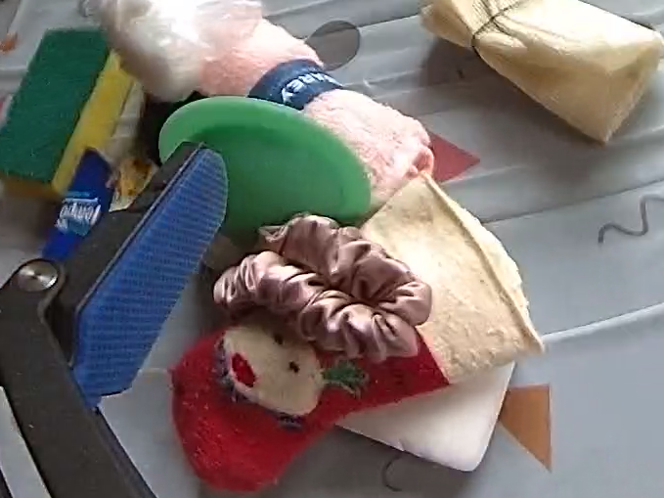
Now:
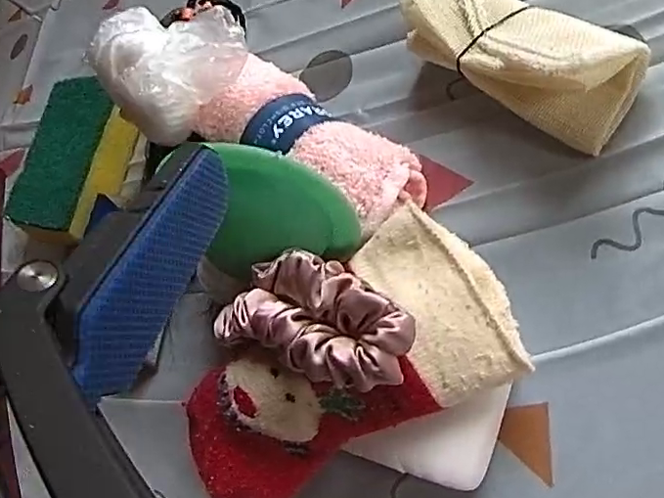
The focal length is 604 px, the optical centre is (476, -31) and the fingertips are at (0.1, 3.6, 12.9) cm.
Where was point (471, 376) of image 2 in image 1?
[482, 351]
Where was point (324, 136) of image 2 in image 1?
[336, 103]
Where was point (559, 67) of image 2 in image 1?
[580, 50]
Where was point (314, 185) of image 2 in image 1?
[330, 148]
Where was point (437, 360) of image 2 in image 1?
[448, 334]
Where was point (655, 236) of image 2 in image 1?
[662, 223]
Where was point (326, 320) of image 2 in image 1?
[341, 286]
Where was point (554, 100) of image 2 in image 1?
[570, 83]
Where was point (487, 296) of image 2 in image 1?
[500, 272]
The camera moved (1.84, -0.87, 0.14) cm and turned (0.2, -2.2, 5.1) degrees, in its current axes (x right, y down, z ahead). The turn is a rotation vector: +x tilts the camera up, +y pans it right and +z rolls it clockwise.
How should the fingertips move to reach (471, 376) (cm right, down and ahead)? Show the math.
Match in image 1: (482, 351)
Lens distortion: too large to triangulate
Depth by eye ≈ 14.8 cm
Right of the camera ≈ -0.1 cm
Down from the camera ≈ 11.9 cm
From the fingertips = (right, down, depth) − fingertips = (-0.1, 11.9, 14.8) − (0.1, 3.6, 12.9) = (-0.2, 8.3, 1.9) cm
Would closing now pinch that exact spot? no
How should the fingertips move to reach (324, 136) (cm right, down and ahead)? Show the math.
Match in image 1: (336, 103)
Lens distortion: small
Without the rotation = (336, 103) rotated by (-0.2, 2.2, -5.1) degrees = (373, 115)
Disparity in x = 373 − 324 = 49 px
Pixels from centre = 373 − 476 = -103 px
Depth = (focal length × move right − pixels from centre × move ahead) ÷ disparity = (604 × 1.84 − (-103) × 0.14) ÷ 49 = (1111.36 − (-14.42)) ÷ 49 = 1125.78 ÷ 49 = 23.0 cm
Right of the camera ≈ -6.1 cm
Down from the camera ≈ 6.6 cm
From the fingertips = (right, down, depth) − fingertips = (-6.1, 6.6, 23.0) − (0.1, 3.6, 12.9) = (-6.2, 3.0, 10.1) cm
Would closing now pinch that exact spot? no
